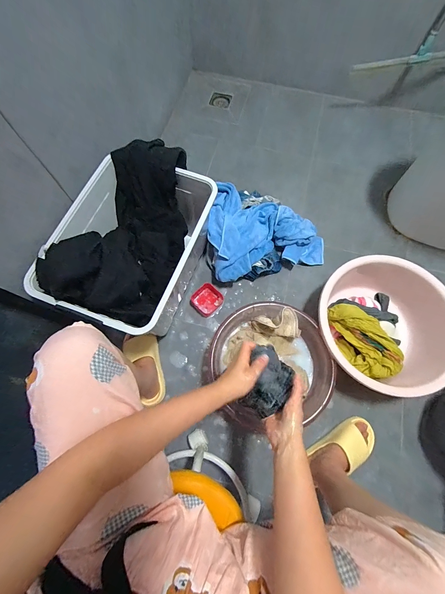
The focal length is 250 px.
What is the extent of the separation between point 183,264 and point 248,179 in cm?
61.2

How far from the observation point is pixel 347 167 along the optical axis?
1028 mm

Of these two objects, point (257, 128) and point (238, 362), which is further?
point (257, 128)

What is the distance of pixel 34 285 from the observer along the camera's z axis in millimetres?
559

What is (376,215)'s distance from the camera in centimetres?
95.9

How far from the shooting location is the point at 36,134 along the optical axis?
20.59 inches

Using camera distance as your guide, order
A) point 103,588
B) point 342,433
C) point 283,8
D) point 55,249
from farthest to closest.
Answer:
1. point 283,8
2. point 342,433
3. point 55,249
4. point 103,588

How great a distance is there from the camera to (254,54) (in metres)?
1.038

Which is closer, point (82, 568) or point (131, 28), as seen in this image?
point (82, 568)

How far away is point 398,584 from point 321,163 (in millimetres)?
1178

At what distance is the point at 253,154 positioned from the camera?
3.459ft

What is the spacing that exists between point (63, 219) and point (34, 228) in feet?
0.251

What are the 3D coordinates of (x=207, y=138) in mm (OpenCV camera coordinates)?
(-61, -655, 1041)

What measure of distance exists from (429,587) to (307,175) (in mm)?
1114

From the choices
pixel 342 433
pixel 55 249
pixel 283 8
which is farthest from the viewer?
pixel 283 8

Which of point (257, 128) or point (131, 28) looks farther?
point (257, 128)

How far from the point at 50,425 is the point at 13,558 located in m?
0.144

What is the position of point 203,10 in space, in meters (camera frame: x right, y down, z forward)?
(-0.071, -1.045, 0.920)

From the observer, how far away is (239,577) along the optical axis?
0.356 metres

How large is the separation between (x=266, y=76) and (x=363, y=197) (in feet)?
2.226

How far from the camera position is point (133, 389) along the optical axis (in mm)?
431

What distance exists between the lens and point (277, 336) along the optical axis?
75.4 cm

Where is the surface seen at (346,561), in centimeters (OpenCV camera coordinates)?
(15.9, 33.9, 32.3)
